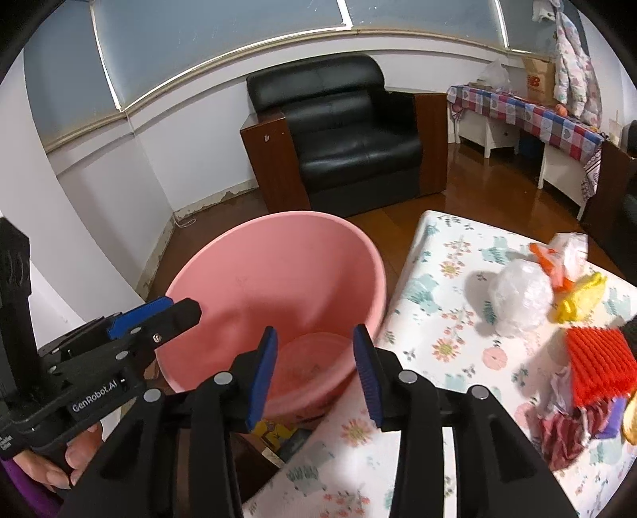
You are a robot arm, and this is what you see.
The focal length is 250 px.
### From the camera, how far is the table near (434,246), in cm? A rough figure will do. Use a full sentence.
The camera's distance to the table near (434,246) comes out to 23 centimetres.

### Looking at this photo, is the point at (209,140) or the point at (395,97) farther from where the picture was taken? Answer in a sentence.
In terms of distance to the camera, between the point at (209,140) and the point at (395,97) the larger belongs to the point at (209,140).

### farther from camera: the point at (420,287) or the point at (219,188)? Answer in a sentence.
Between the point at (420,287) and the point at (219,188), the object deeper in the scene is the point at (219,188).

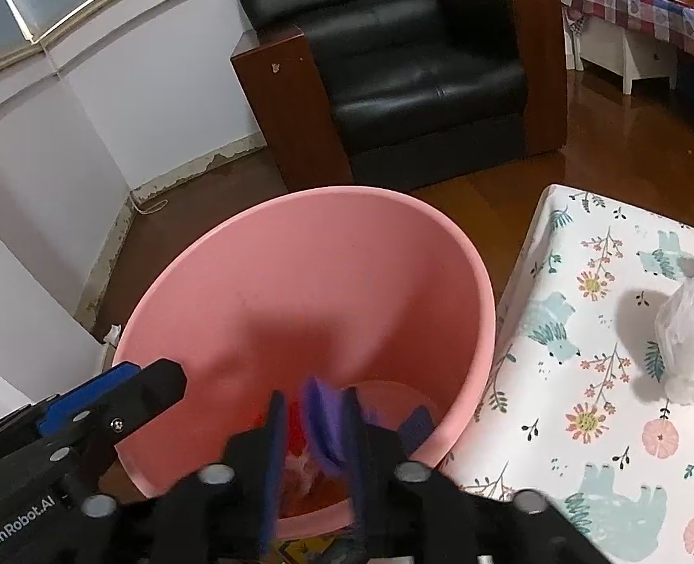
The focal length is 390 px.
### From the camera, how far is the floral-cloth table near (601,443), in cm? A rough figure will do. Use a full sentence.
The camera's distance to the floral-cloth table near (601,443) comes out to 14 centimetres.

### Looking at this photo, is the basin near (306,204) or the black armchair near (413,60) farther from where the picture was taken? Answer in a sentence.
In terms of distance to the camera, between the basin near (306,204) and the black armchair near (413,60) the larger belongs to the black armchair.

### farther from camera: the point at (192,368) or the point at (7,298)? Answer in a sentence.
Between the point at (192,368) and the point at (7,298), the object deeper in the scene is the point at (7,298).

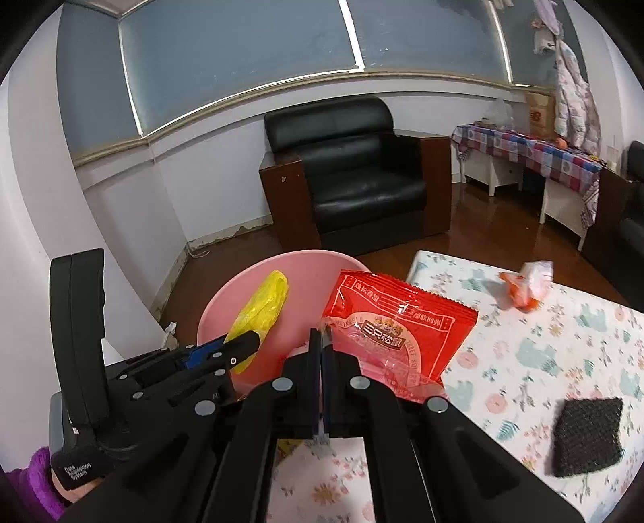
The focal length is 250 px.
### From the camera, how far is the glossy red snack wrapper near (403,322), in cm? A rough figure will do. Answer in a sentence.
The camera's distance to the glossy red snack wrapper near (403,322) comes out to 14 centimetres.

### Looking at this photo, is the point at (179,241) or the point at (327,189) farther from where the picture was taken? Answer in a sentence.
In terms of distance to the camera, between the point at (179,241) and the point at (327,189) the larger belongs to the point at (179,241).

### farther from camera: the point at (451,424) or the point at (512,198)? Answer in a sentence.
Between the point at (451,424) and the point at (512,198), the object deeper in the scene is the point at (512,198).

